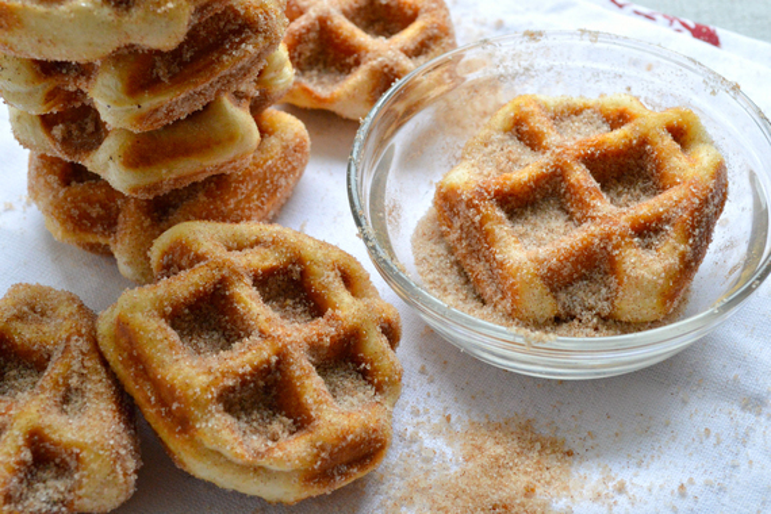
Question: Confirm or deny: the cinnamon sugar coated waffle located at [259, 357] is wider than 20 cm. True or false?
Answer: False.

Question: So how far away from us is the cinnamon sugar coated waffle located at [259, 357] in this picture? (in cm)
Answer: 30.6 cm.

